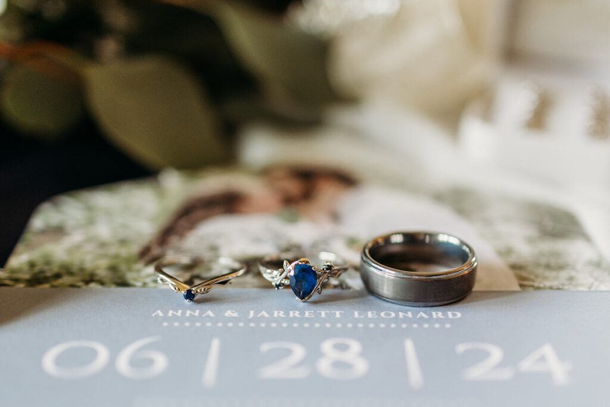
Physically, the green leaf near (155, 112) is about 2.0 in in length.
The breadth of the green leaf near (155, 112) is about 1.2 in.
A ruler laid along the brushed silver ring would read about 1.0 in.
The green leaf near (155, 112) appears at a camera distance of 10.0 in.
